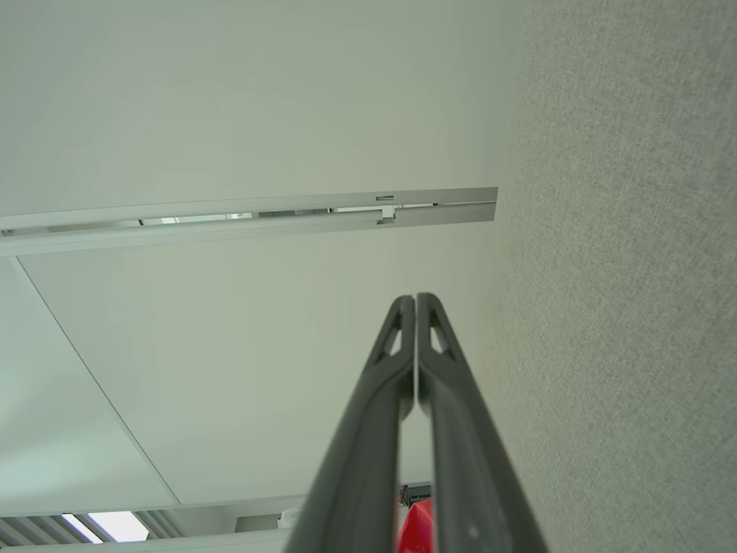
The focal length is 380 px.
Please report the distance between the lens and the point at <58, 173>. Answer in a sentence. It's 0.767 m away.
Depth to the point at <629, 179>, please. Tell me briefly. About 0.173 m.
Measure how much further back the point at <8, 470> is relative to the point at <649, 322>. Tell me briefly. By about 1.067 m.
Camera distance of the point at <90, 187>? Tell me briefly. Somewhere near 0.780 m.
